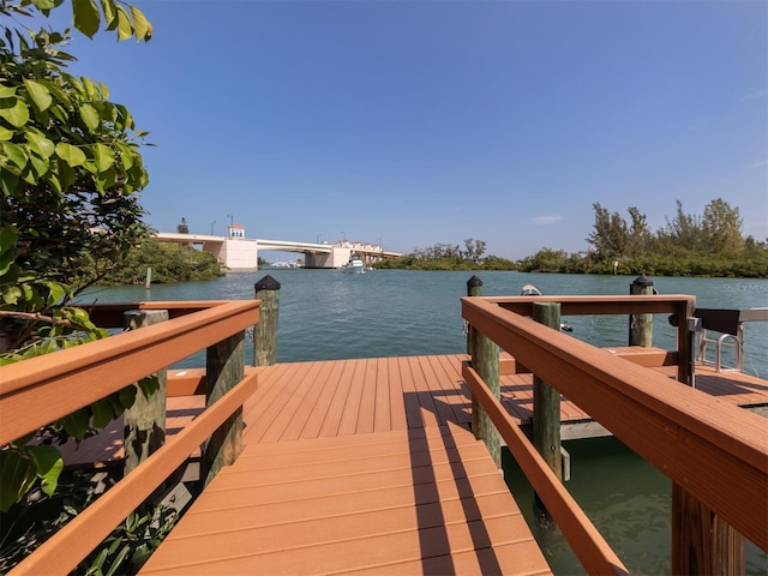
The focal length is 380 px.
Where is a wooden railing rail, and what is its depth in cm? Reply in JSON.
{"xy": [649, 414], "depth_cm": 155.4}
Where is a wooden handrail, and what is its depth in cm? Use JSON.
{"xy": [597, 304], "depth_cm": 266.9}
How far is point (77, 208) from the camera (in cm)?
213.8
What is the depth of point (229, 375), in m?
2.263
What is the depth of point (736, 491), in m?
1.460
